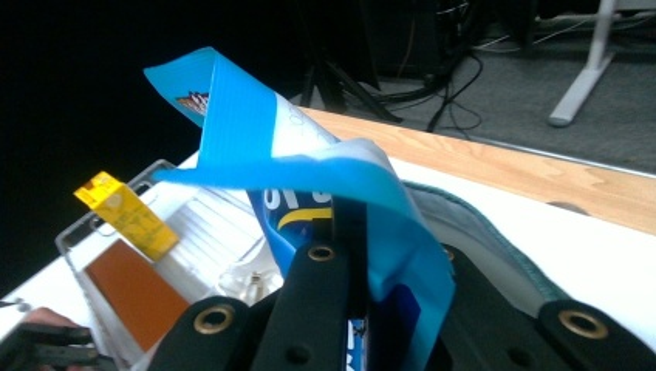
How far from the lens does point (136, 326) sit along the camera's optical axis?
0.950ft

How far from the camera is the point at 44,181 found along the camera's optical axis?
1.010 metres

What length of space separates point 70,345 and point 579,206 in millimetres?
505

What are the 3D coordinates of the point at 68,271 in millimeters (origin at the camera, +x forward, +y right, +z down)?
(475, -368, 123)

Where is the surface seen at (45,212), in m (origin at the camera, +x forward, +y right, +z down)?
(1.034, -0.874, 0.086)

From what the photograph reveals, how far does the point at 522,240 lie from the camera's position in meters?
0.303

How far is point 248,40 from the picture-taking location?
1374 mm

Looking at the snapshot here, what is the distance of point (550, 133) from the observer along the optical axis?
1233mm

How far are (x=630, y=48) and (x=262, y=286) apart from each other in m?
1.899

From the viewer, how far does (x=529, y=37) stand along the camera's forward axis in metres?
1.436

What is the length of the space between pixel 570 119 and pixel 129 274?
4.688 ft

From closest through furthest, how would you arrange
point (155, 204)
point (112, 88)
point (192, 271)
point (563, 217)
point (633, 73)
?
point (563, 217) → point (192, 271) → point (155, 204) → point (112, 88) → point (633, 73)

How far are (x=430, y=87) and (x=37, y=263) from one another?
1677 millimetres

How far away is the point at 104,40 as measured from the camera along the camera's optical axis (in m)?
1.014

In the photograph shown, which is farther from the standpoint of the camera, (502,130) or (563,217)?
(502,130)

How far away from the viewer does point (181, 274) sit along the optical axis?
404 millimetres

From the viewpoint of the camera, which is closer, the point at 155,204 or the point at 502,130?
the point at 155,204

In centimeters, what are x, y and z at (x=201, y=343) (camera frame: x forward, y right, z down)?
(5.1, -1.9, 2.4)

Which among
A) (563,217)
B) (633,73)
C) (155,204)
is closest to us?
(563,217)

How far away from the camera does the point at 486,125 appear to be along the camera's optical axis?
136.8cm

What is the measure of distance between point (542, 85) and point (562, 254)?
1.448 metres

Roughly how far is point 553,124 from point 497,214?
117.0 centimetres

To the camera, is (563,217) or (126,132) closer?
(563,217)
